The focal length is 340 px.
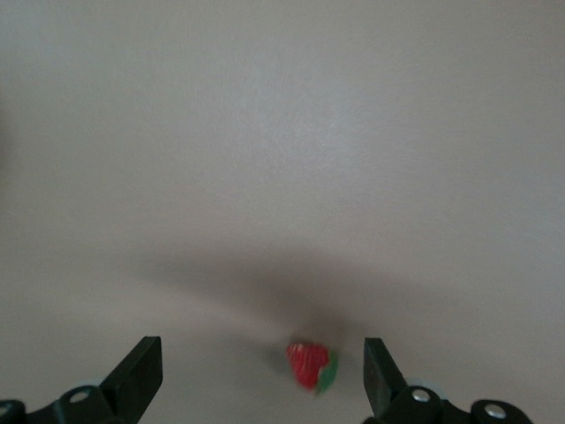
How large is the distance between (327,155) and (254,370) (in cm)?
15.8

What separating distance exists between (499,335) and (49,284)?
1.042 feet

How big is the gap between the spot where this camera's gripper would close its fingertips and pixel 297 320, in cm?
7.6

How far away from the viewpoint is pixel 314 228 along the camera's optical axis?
0.764 feet

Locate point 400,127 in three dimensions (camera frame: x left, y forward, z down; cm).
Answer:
(-7.6, 22.7, -5.9)

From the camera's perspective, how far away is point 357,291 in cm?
23.4

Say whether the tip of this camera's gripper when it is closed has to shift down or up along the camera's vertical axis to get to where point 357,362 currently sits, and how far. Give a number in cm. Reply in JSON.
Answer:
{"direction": "down", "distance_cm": 4.0}

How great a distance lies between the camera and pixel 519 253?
0.227 metres

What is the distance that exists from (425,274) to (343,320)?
0.208 feet

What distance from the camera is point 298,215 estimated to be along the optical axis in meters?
0.233

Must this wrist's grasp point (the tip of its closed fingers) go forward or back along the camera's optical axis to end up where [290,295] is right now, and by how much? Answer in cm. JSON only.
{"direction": "forward", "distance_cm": 7.2}

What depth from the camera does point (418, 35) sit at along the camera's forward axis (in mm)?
223

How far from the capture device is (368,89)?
8.92 inches

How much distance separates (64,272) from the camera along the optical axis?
0.244m

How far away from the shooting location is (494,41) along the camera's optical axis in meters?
0.221

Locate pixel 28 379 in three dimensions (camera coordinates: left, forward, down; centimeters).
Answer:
(18.8, 24.9, 12.0)

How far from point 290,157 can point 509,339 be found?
19.4 centimetres

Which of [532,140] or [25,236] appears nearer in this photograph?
[532,140]

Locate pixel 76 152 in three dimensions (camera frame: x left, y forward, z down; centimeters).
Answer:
(14.7, 23.9, -4.5)

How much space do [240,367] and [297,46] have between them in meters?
0.224

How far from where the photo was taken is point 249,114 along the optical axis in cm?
23.1

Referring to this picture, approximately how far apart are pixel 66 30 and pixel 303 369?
28.1 cm

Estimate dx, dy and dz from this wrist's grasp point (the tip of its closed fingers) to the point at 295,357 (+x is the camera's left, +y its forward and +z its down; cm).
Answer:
(-1.7, 6.3, 3.2)

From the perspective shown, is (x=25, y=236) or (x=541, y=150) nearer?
(x=541, y=150)
